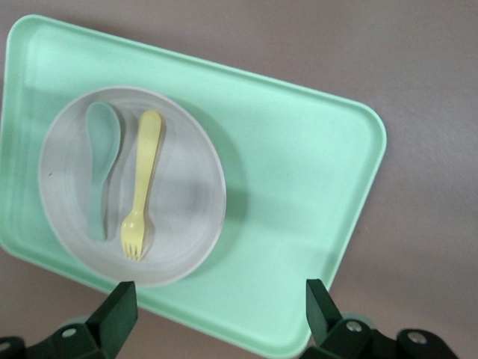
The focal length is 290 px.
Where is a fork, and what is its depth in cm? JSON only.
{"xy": [133, 226], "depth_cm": 29.6}
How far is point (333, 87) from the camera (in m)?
0.252
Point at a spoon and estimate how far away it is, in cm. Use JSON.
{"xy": [103, 130], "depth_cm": 27.6}
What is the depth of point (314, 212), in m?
0.271
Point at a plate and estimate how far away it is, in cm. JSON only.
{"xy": [187, 203], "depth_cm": 29.2}
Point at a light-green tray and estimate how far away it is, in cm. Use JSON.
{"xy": [301, 149], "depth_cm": 26.3}
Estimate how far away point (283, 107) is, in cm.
25.9
